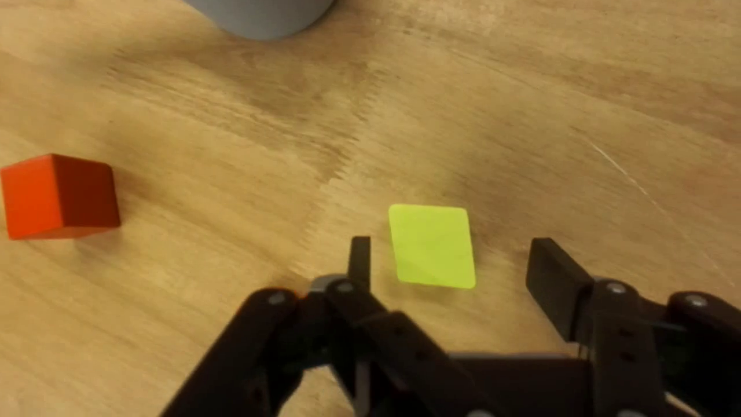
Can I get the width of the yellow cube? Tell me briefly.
The estimated width of the yellow cube is 2.8 centimeters.
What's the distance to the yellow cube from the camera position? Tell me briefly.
Measured from the camera, the yellow cube is 14.9 centimeters away.
